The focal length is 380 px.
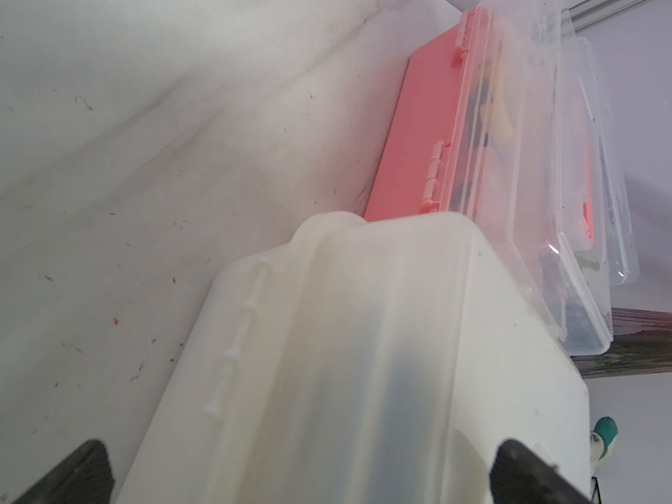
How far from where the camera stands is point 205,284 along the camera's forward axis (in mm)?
188

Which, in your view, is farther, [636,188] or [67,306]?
[636,188]

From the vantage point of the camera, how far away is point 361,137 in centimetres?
31.0

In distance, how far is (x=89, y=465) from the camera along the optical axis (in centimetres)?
8.3

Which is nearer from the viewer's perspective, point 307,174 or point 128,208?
point 128,208

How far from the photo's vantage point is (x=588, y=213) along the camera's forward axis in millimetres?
296

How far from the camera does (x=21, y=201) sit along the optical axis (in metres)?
0.13

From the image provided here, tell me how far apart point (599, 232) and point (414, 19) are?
0.892 feet

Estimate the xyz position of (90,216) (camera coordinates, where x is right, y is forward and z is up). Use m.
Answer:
(-0.102, 0.151, 0.014)

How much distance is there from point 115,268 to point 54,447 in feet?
0.21

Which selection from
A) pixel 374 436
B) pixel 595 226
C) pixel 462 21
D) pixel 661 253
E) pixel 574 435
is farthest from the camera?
pixel 661 253

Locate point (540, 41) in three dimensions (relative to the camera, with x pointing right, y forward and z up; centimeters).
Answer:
(15.8, 30.7, 15.3)

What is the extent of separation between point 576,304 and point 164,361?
224mm

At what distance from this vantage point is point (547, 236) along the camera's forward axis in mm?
213

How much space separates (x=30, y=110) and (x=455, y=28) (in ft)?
1.14

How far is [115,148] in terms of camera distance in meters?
0.16

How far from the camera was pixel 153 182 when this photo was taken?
0.568 feet

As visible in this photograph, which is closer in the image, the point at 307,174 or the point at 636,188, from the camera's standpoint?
the point at 307,174

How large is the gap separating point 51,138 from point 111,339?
0.258ft

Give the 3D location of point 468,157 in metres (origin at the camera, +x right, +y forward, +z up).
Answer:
(0.089, 0.269, 0.061)

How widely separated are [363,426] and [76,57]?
0.577ft

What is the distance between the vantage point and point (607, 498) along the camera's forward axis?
726 mm

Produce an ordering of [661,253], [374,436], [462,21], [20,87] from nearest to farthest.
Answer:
[374,436] < [20,87] < [462,21] < [661,253]
